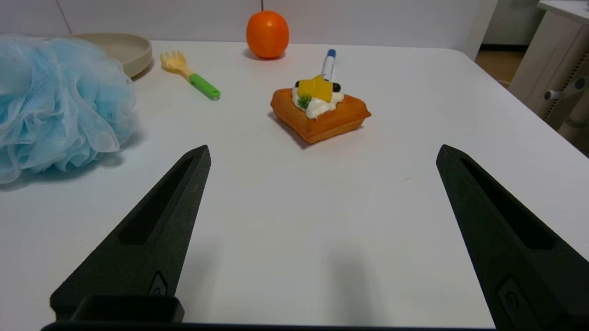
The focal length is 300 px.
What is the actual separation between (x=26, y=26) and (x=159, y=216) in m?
0.796

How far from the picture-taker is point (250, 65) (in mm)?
515

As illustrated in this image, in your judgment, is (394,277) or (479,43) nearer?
(394,277)

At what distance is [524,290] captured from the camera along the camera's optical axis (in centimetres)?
7.5

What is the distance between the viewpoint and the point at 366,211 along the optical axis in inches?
10.30

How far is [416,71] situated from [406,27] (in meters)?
0.148

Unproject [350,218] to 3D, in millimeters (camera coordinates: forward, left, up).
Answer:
(255, -46, -41)

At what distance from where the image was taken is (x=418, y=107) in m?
0.416

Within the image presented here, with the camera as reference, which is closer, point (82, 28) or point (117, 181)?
point (117, 181)

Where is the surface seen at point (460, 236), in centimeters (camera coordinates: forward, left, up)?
(24.3, -13.3, -5.5)

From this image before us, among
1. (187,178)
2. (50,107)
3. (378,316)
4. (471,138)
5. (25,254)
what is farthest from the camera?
(471,138)

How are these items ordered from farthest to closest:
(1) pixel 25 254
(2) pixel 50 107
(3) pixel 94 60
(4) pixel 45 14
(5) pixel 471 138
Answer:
(4) pixel 45 14 → (5) pixel 471 138 → (3) pixel 94 60 → (2) pixel 50 107 → (1) pixel 25 254

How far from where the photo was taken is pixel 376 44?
62.3cm

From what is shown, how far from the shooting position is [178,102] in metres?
0.402

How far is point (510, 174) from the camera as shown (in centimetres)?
30.8

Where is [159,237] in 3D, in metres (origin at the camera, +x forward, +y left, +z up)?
(0.081, 0.037, -0.019)

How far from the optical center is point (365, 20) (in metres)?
0.595

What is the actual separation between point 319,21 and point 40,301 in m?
0.595

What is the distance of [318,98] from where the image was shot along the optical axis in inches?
12.77

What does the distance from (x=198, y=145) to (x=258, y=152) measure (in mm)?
68

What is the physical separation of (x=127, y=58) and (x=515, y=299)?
60.2cm

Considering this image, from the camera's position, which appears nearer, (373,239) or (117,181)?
(373,239)

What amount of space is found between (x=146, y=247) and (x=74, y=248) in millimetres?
196
